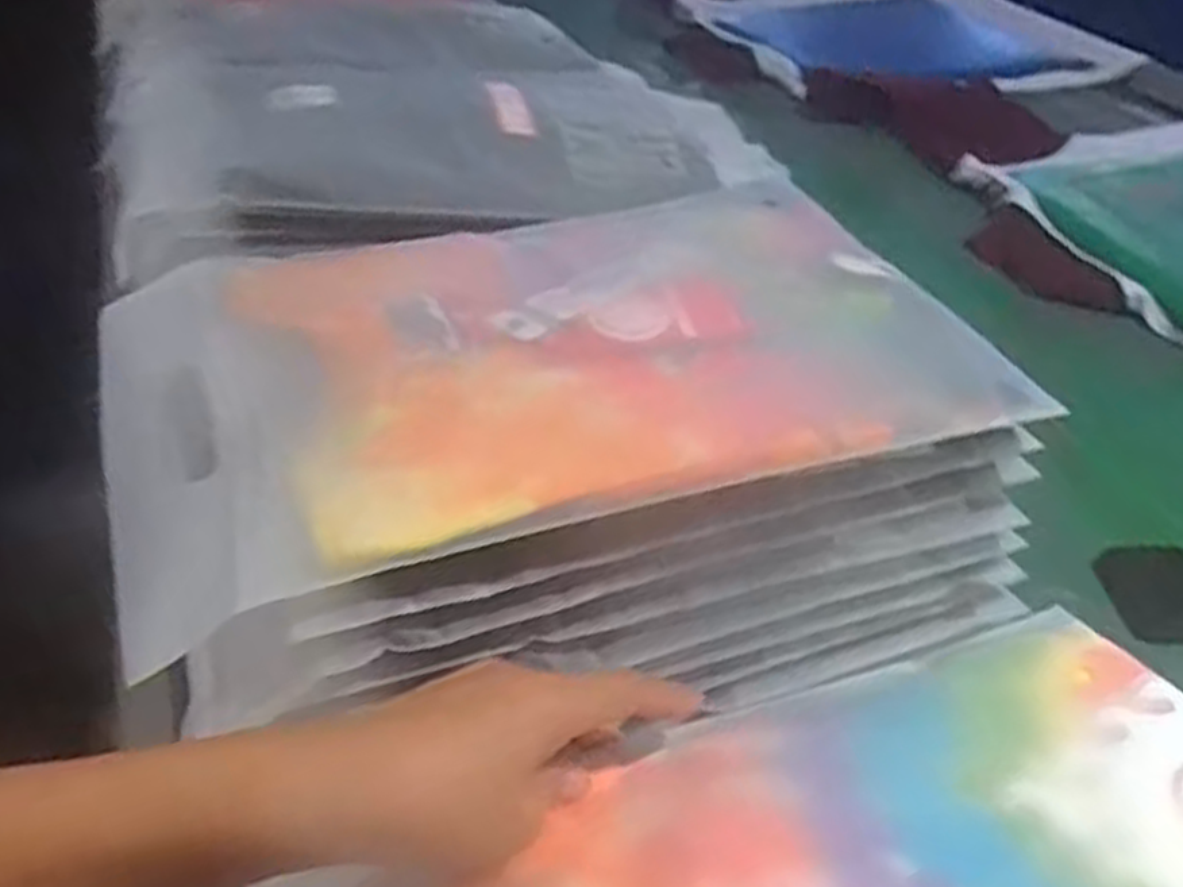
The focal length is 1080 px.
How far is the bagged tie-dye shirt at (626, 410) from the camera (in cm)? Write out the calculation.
Edge pixels: (122, 679), (1056, 402)
True size ≈ 42.6 cm
Size in pixels = √((1056 - 122)² + (679 - 402)²) = 974 px
Distance = focal length · true size / size in pixels = 1080 · 42.6 / 974 = 47.2 cm
